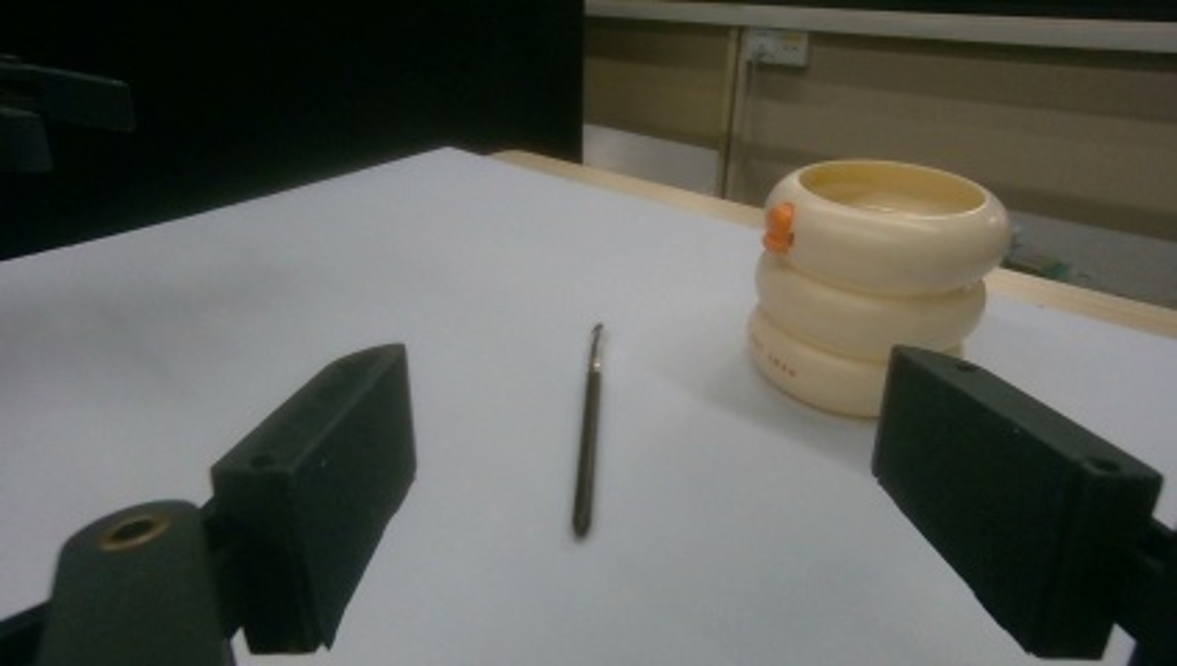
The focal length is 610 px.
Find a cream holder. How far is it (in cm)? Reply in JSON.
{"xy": [889, 228], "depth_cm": 23.6}
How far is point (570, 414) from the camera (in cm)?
29.6
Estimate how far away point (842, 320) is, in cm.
25.8
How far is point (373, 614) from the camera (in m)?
0.206
